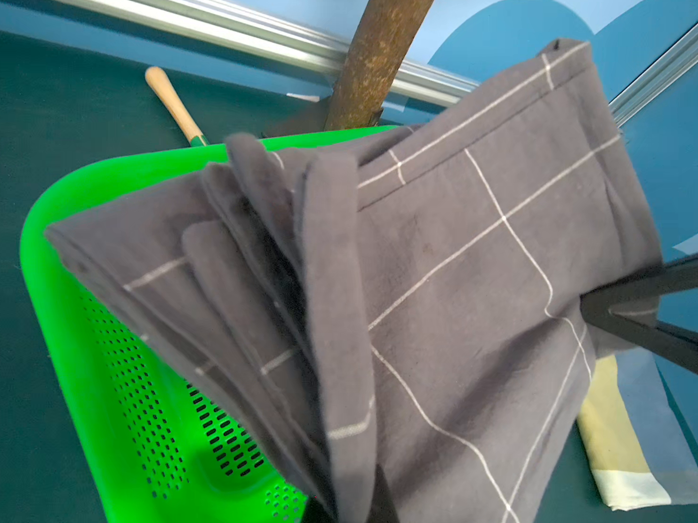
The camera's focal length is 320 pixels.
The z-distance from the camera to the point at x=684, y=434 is 44.4 cm.
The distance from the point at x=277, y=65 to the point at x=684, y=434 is 75.8 cm.
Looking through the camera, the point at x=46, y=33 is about 34.9 cm away.
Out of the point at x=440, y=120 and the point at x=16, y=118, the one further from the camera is the point at x=16, y=118.
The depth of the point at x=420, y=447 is 10.1 cm.
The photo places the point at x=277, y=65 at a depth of 41.4 cm.
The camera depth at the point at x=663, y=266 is 15.3 cm.
